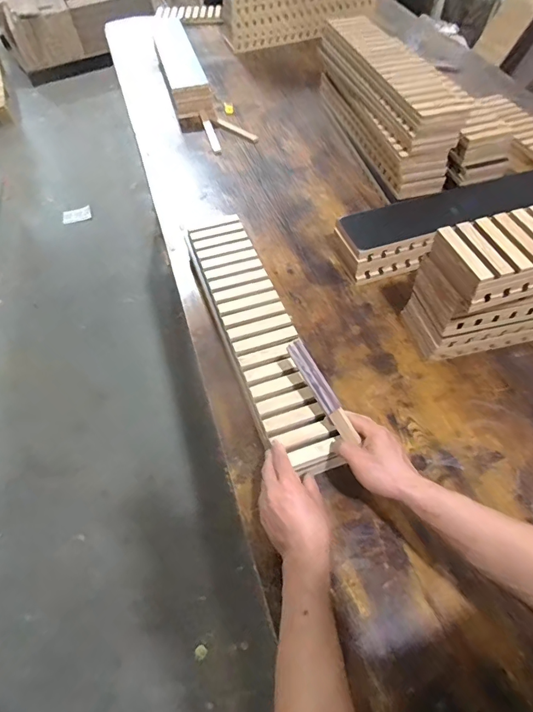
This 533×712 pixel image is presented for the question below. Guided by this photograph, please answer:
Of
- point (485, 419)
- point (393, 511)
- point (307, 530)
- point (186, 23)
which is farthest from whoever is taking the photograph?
point (186, 23)

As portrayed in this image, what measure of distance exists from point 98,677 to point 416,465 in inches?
45.60

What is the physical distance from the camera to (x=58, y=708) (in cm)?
114.1

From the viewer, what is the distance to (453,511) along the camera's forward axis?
1.494ft

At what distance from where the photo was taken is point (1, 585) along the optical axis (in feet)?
4.974

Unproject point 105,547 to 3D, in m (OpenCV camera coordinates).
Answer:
(-0.542, 0.645, 1.427)

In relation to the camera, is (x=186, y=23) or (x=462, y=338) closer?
(x=462, y=338)

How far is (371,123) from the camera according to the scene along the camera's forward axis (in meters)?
1.061

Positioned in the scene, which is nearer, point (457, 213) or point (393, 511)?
point (393, 511)

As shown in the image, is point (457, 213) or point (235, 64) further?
point (235, 64)

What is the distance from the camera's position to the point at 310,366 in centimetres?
60.0

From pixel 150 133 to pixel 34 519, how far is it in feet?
4.260

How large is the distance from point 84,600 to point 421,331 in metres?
1.299

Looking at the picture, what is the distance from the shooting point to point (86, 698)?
1.158m

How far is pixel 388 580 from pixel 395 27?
6.556ft

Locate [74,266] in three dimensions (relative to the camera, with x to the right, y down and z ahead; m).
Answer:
(-1.040, -0.486, 2.273)

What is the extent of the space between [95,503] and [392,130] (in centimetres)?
148.9

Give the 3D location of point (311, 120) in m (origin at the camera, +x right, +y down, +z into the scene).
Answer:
(0.142, -0.741, 1.315)

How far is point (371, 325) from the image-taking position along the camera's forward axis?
825mm

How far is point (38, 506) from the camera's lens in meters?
1.449

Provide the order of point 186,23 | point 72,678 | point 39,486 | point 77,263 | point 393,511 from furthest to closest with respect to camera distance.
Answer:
1. point 77,263
2. point 186,23
3. point 39,486
4. point 72,678
5. point 393,511

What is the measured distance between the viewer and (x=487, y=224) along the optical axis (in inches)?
24.55

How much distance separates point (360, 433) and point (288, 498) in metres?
0.131
